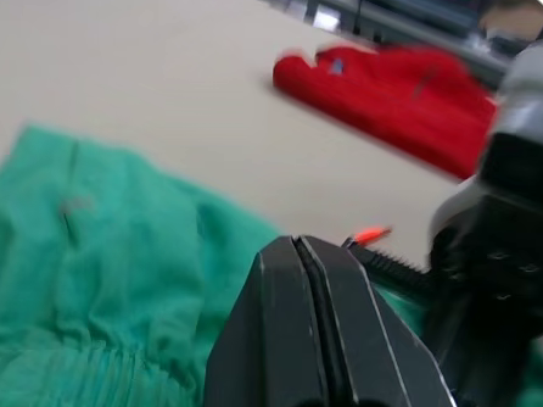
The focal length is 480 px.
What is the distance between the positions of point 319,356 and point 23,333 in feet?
0.20

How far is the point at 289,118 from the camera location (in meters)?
0.39

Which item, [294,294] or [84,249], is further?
[84,249]

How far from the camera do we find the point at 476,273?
0.566 feet

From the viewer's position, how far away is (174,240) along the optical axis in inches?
4.92

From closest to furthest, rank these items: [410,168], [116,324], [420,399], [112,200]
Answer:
[420,399] → [116,324] → [112,200] → [410,168]

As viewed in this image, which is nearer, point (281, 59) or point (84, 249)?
point (84, 249)

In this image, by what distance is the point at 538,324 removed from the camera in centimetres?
17.0

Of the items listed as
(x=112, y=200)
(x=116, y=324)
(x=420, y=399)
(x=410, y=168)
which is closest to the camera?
(x=420, y=399)

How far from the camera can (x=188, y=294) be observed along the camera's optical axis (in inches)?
4.45

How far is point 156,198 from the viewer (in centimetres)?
14.6

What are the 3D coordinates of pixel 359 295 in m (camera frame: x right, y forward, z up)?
(0.013, 0.071, -0.013)

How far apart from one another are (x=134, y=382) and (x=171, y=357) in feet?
0.04

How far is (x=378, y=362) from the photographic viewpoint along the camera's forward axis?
0.06m

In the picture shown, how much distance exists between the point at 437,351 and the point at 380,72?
0.45 metres

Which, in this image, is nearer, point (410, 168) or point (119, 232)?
point (119, 232)

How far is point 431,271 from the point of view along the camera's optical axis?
18.6 cm

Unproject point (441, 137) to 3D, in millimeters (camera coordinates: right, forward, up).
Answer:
(144, 420, 57)

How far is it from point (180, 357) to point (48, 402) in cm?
2.7

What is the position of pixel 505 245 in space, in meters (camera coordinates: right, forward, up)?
(0.079, 0.166, -0.014)

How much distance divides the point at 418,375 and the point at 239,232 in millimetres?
103

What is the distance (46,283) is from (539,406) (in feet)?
0.54

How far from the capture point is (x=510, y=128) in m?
0.14
